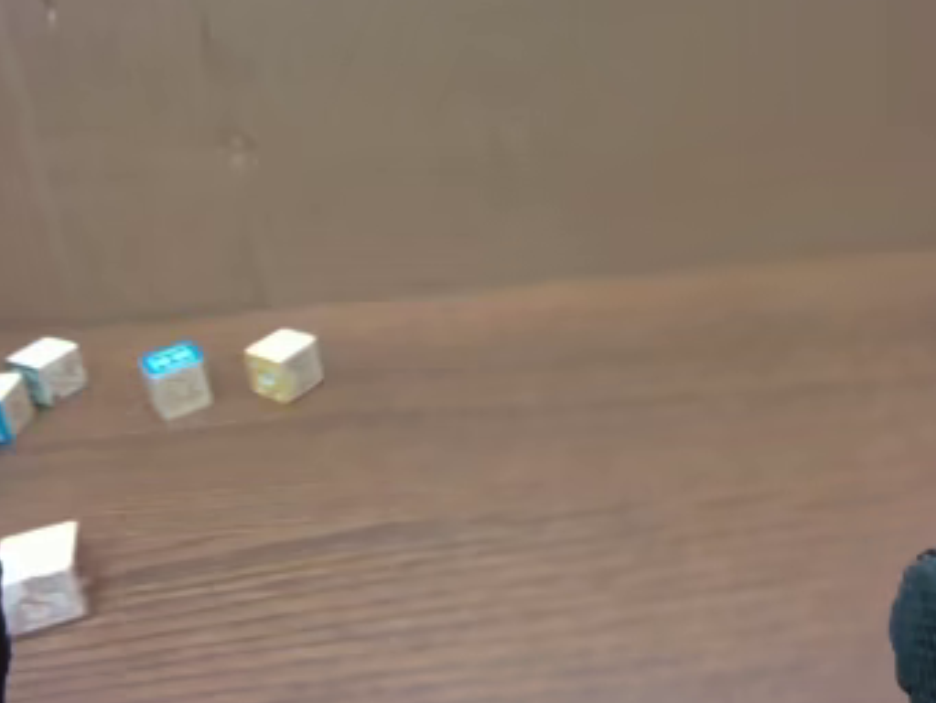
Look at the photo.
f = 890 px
Prompt: Please report the distance between the lens and the small cube at (42, 572). (Unit: centimetres)
Response: approx. 35.9 centimeters

Prompt: Relative to the gripper, how far over to the left or right is the small cube at (42, 572)? (Unit: centimetres)
Response: left by 17.4 centimeters

